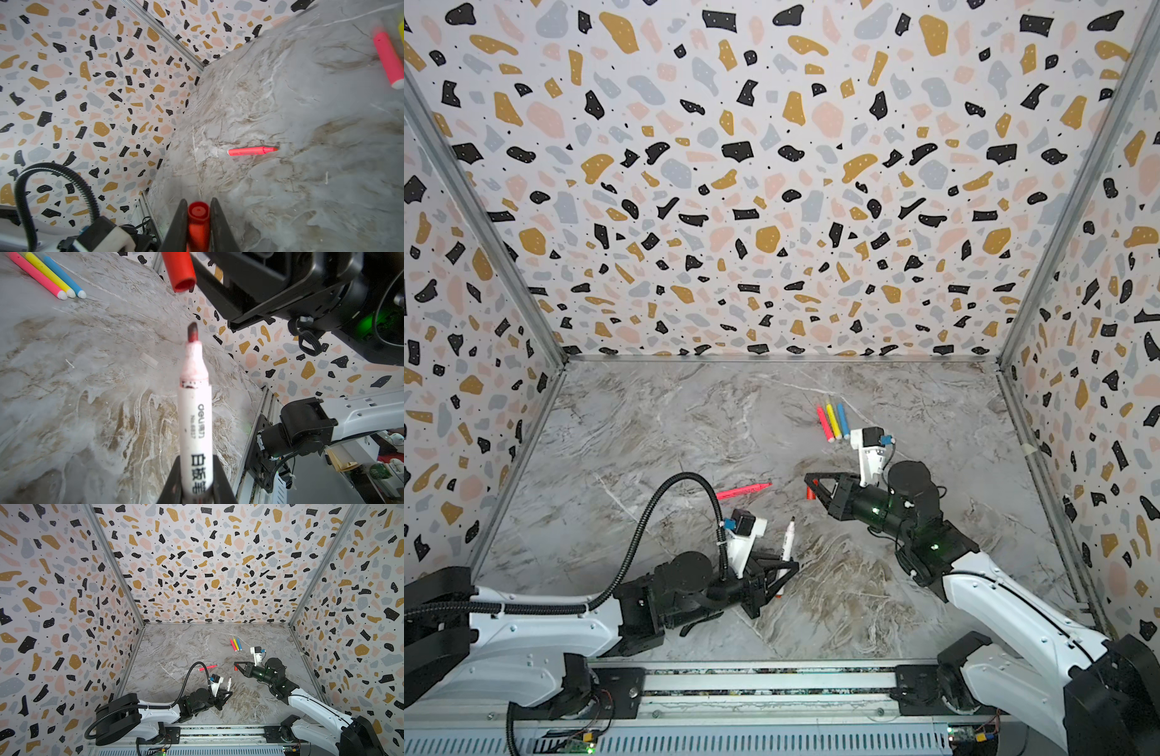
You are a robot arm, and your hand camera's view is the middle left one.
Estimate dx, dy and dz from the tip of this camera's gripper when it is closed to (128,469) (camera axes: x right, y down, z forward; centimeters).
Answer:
(-8.9, 5.0, 8.5)

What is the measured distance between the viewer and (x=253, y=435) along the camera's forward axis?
376 mm

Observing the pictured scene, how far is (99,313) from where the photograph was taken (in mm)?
299

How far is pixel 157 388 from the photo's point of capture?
0.908ft

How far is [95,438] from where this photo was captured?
178 millimetres

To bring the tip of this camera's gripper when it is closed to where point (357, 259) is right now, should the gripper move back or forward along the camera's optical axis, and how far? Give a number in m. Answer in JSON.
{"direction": "back", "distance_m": 0.020}

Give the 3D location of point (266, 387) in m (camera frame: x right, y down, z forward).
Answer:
(0.291, 0.013, 0.618)

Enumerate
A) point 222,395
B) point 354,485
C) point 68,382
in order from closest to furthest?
point 68,382, point 222,395, point 354,485

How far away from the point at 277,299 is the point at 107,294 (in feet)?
1.336

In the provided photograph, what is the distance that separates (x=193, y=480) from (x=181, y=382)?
41 millimetres

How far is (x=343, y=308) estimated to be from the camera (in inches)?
5.24

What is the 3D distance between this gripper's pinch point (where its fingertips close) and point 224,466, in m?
0.202

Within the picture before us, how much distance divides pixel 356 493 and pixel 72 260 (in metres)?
1.154

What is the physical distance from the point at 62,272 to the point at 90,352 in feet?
0.611

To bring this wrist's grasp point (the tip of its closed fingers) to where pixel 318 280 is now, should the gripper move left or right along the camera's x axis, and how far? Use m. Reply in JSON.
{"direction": "right", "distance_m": 0.066}

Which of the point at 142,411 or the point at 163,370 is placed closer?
the point at 142,411

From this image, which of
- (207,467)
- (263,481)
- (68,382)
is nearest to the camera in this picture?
(207,467)

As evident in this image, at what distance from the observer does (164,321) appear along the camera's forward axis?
0.434m

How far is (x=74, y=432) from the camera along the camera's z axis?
16.9cm

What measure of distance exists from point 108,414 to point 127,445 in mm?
49

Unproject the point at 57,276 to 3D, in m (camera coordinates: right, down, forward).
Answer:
(-0.277, -0.198, 0.279)

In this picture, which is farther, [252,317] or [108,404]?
[108,404]

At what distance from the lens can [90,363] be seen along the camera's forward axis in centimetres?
22.8

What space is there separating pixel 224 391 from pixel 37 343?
37.5 centimetres

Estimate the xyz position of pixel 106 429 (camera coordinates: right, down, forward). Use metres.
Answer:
(-0.124, 0.056, 0.190)

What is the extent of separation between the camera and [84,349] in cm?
23.5
